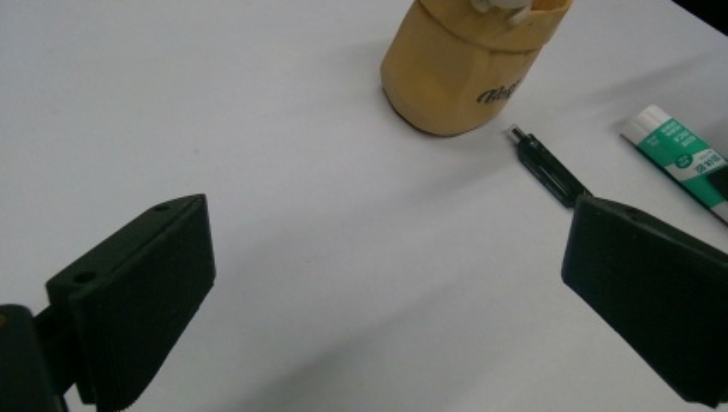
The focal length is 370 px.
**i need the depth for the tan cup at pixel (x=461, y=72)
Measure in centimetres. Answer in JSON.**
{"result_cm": 18.5}

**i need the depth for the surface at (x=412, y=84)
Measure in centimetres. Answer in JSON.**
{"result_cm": 20.2}

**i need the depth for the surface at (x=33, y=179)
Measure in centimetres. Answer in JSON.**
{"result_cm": 15.5}

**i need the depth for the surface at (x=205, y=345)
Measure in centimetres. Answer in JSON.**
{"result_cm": 13.4}

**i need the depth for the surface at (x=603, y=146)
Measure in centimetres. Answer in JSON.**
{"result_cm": 25.1}

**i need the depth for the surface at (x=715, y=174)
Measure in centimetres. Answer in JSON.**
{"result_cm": 22.3}

